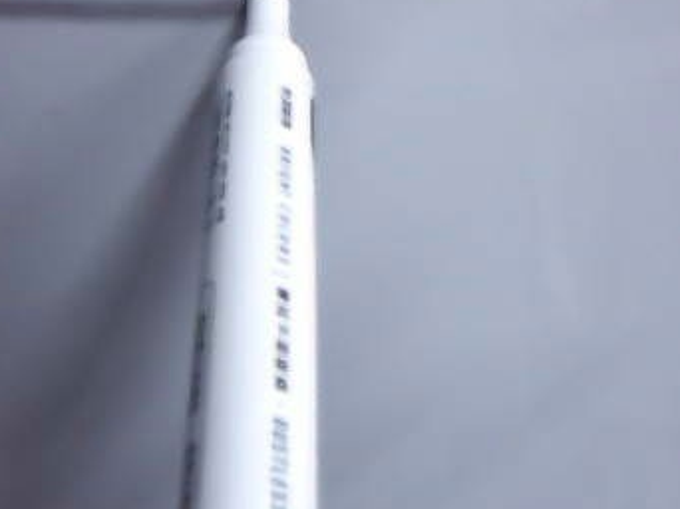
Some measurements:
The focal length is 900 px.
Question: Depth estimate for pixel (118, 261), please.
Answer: 19.0 centimeters

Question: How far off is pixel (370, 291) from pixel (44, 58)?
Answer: 7.9 centimeters

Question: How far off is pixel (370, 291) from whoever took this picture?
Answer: 19.2 centimeters

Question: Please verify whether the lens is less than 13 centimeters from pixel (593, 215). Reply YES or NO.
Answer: NO

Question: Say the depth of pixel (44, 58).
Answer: 16.8 centimeters

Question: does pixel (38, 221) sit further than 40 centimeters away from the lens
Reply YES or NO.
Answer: NO

